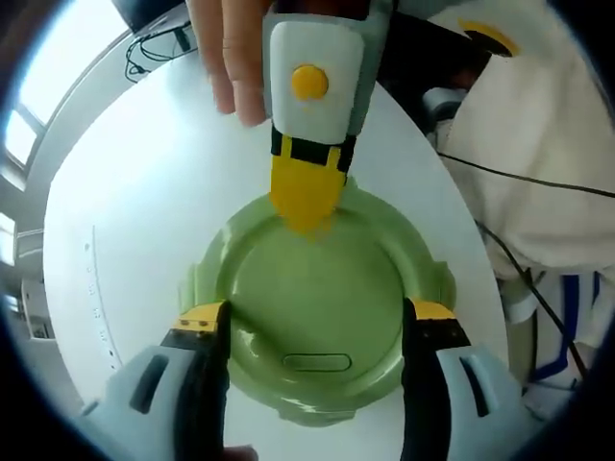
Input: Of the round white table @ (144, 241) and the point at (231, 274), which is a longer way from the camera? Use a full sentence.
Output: From the camera's viewpoint, the farther of the round white table @ (144, 241) and the point at (231, 274) is the round white table @ (144, 241).
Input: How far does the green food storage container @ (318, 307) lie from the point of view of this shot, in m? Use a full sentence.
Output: From the lens, the green food storage container @ (318, 307) is about 0.118 meters away.
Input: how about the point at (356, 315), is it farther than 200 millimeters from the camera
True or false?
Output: False
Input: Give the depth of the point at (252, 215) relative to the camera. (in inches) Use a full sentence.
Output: The point at (252, 215) sits 5.1 inches from the camera.
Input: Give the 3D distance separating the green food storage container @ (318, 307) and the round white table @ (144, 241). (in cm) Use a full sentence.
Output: Between the green food storage container @ (318, 307) and the round white table @ (144, 241), the distance is 24.3 centimeters.
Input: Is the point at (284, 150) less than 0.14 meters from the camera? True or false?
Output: True
